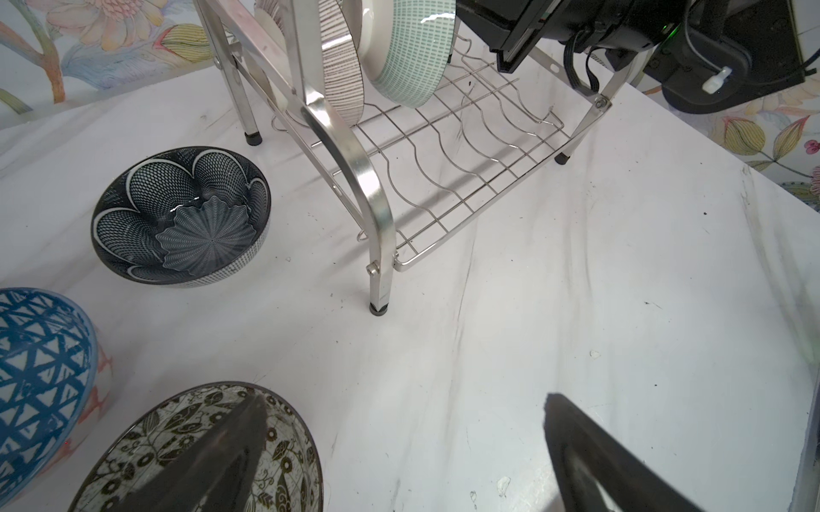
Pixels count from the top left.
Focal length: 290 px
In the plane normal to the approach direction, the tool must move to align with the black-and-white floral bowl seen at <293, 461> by 7.1 cm left and 11.1 cm down.
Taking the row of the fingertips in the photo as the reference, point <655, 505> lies below it.
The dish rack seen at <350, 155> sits 10.6 cm from the gripper's fingertips.
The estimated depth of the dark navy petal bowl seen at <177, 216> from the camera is 24.9 cm.
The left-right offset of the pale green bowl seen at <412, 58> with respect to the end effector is 0.8 cm right.
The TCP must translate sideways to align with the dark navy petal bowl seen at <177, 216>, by 19.5 cm left.
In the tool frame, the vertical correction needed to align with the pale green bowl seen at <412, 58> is 11.0 cm up.
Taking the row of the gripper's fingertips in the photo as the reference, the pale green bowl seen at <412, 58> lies above it.
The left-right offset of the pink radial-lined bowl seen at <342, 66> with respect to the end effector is 4.4 cm left.
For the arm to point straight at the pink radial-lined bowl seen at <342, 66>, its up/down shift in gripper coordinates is 10.5 cm up.
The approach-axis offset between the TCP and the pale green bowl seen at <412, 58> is 19.1 cm.
